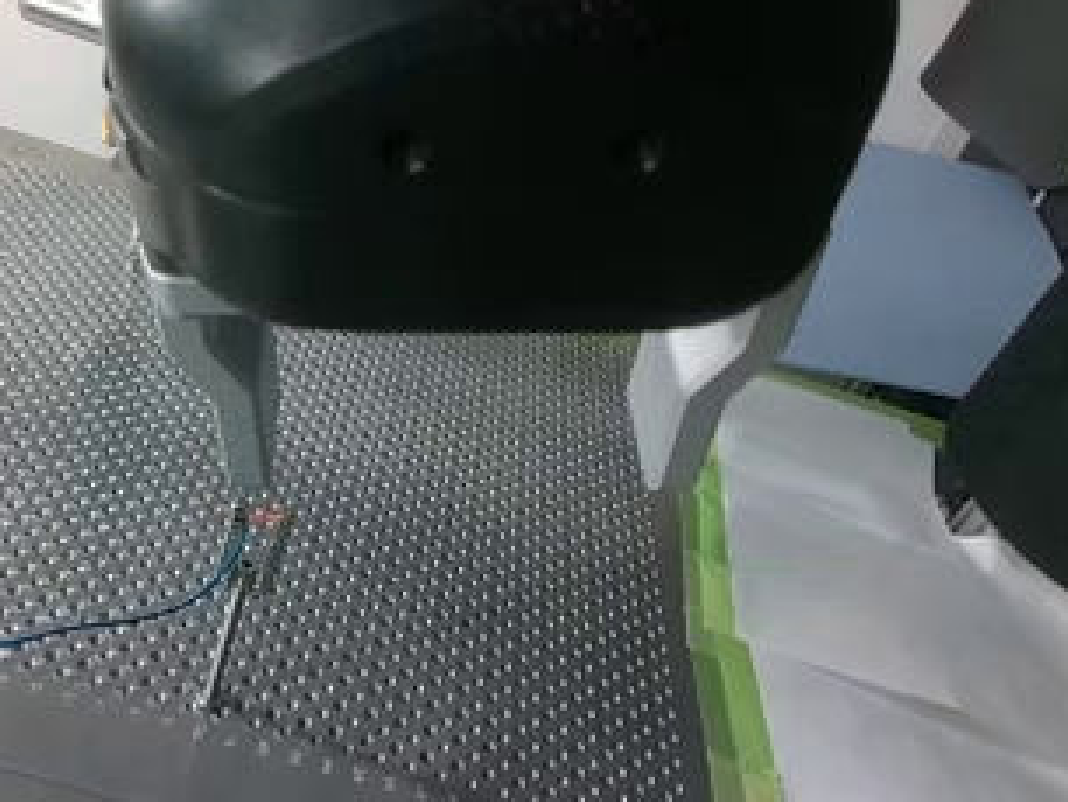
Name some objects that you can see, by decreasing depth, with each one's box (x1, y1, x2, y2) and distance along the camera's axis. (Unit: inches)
- green tape: [767, 371, 945, 448], 46.6 in
- green tape: [683, 455, 781, 802], 28.9 in
- thin metal rod: [196, 560, 256, 711], 24.8 in

